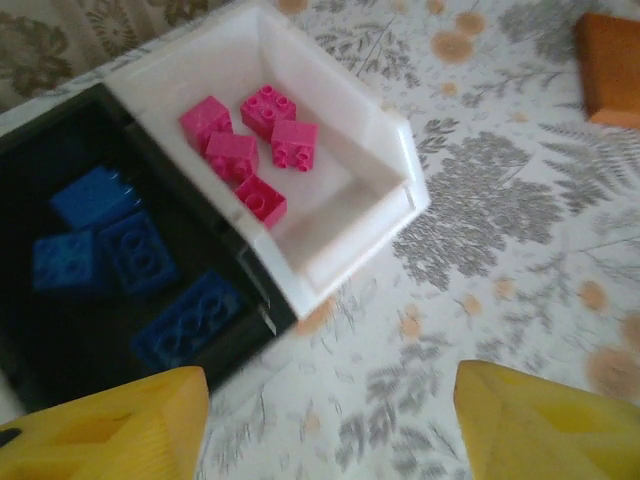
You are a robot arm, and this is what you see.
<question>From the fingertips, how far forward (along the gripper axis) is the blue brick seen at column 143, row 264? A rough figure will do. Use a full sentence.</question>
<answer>Looking down the gripper's axis, the fingertips are behind the blue brick seen at column 143, row 264 by 15 centimeters.</answer>
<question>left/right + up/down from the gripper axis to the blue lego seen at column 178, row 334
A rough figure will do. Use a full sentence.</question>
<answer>The in-plane displacement from the gripper axis to the blue lego seen at column 178, row 334 amounts to 9 centimeters left and 8 centimeters down.</answer>
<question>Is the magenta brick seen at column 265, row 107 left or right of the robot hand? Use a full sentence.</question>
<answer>Aligning the TCP with the magenta brick seen at column 265, row 107 requires a shift to the left.</answer>
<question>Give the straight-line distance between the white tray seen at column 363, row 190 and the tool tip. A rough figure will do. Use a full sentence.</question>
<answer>Distance from the claw tips to the white tray seen at column 363, row 190 is estimated at 22 centimeters.</answer>
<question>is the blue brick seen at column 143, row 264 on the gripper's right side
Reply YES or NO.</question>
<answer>NO</answer>
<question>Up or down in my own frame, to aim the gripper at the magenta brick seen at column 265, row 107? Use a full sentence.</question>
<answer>To aim directly at the magenta brick seen at column 265, row 107, the end effector must shift, in its own frame, up.</answer>
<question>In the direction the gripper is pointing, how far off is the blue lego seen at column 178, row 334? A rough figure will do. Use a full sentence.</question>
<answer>In the gripper's forward direction, the gap from the tips to the blue lego seen at column 178, row 334 measures 11 centimeters.</answer>
